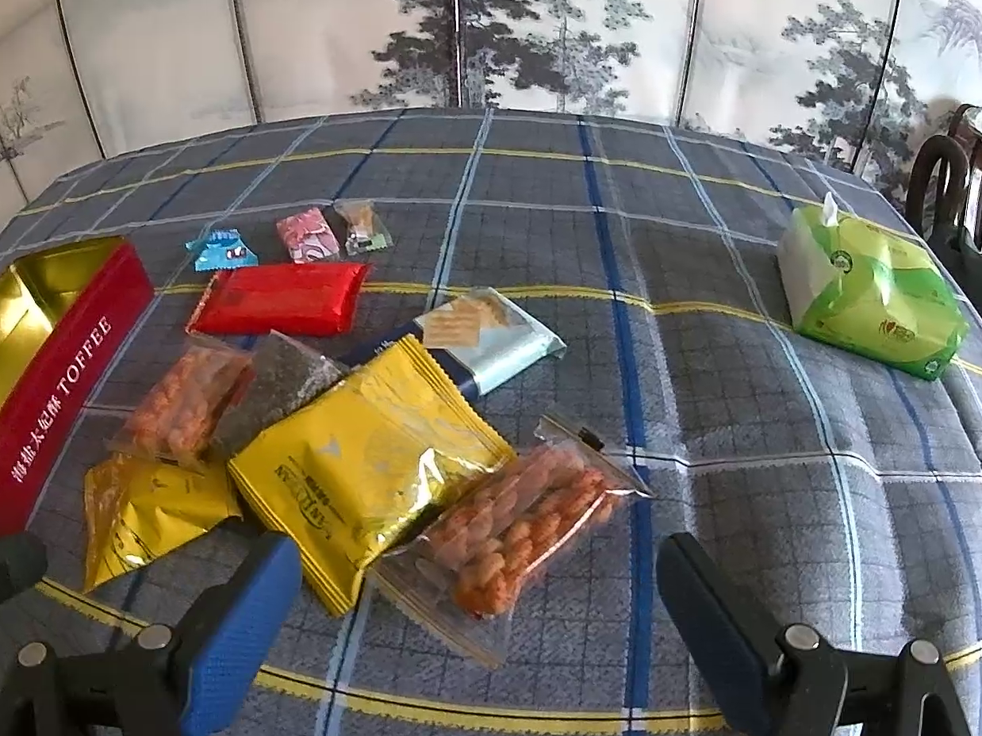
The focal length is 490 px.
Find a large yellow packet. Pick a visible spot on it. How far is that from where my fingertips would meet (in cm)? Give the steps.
Where the fingertips would meet: at (480, 531), depth ≈ 12.9 cm
Large yellow packet: at (390, 444), depth ≈ 18.1 cm
Ahead = object depth - fingertip depth = 18.1 - 12.9 = 5.2 cm
Right of the fingertips ≈ -3.3 cm
Down from the fingertips ≈ -1.9 cm
Total distance = √(ahead² + right² + down²) = √(5.2² + (-3.3)² + (-1.9)²) = 6.4 cm
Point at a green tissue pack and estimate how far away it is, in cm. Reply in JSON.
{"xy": [866, 290], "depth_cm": 21.9}
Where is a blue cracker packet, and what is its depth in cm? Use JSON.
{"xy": [223, 251], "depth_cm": 28.9}
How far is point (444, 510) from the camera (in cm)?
18.5
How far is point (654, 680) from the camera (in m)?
0.146
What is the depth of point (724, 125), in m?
0.894
